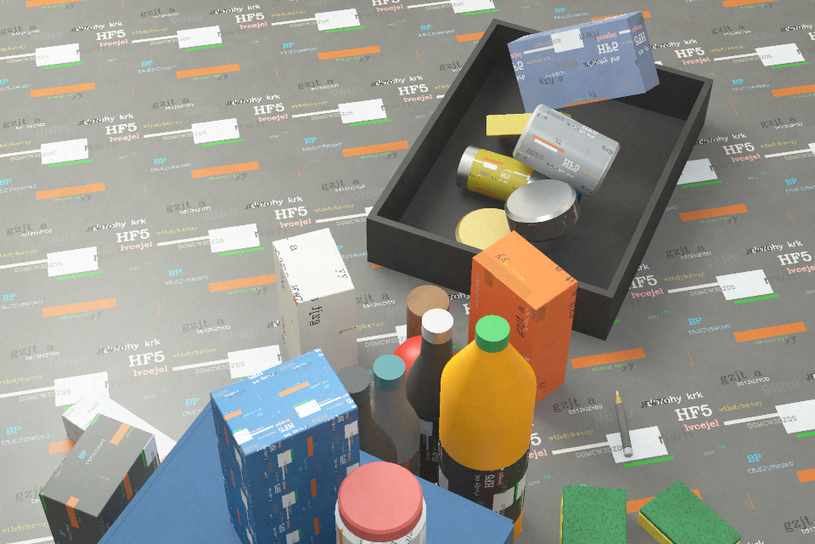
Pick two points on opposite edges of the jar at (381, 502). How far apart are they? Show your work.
Real span ≈ 6.2 cm
Endpoints: (336, 502), (424, 502)
Span in pixels = 424 - 336 = 88 px
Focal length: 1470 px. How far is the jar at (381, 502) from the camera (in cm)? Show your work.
Distance = focal length × real span / span in pixels = 1470 × 6.2 / 88 = 103.6 cm
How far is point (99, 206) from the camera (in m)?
1.820
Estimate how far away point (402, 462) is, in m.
1.432
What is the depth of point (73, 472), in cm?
135.1
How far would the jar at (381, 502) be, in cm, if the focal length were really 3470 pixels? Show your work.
Distance = focal length × real span / span in pixels = 3470 × 6.2 / 88 = 244.5 cm
